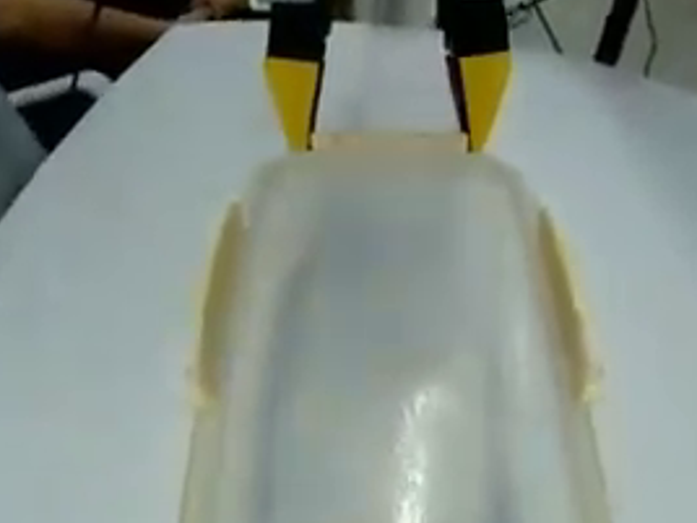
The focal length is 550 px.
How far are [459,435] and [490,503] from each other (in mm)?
27

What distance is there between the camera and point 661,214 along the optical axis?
1.214 feet

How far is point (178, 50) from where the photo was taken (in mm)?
545

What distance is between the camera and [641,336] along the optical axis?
284 mm

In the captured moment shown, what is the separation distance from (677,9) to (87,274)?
5038 mm

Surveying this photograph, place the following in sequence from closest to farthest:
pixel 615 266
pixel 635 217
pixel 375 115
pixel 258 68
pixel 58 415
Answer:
pixel 58 415, pixel 615 266, pixel 635 217, pixel 375 115, pixel 258 68

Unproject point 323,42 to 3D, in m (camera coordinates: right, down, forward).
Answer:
(-0.010, -0.086, 0.202)

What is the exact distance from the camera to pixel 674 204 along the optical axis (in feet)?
1.26

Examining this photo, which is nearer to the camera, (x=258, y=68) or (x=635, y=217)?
(x=635, y=217)

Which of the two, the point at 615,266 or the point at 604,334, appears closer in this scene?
the point at 604,334

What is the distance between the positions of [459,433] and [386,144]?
0.11m

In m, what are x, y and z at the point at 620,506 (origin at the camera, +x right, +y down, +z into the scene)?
(0.126, 0.107, 0.212)

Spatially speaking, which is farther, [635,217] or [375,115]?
[375,115]

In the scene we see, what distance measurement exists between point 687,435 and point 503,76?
202 mm

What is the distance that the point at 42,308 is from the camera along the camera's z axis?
0.29 m

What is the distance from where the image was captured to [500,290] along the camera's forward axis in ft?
0.73

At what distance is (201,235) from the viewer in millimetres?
330

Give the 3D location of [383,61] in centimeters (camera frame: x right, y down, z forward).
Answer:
(3.1, -19.9, 51.7)

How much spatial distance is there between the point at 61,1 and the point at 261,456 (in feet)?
2.09

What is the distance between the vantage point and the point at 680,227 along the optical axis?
36.2 centimetres

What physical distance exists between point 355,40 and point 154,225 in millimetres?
326

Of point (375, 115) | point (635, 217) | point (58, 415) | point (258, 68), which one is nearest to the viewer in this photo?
point (58, 415)

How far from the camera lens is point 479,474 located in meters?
0.17
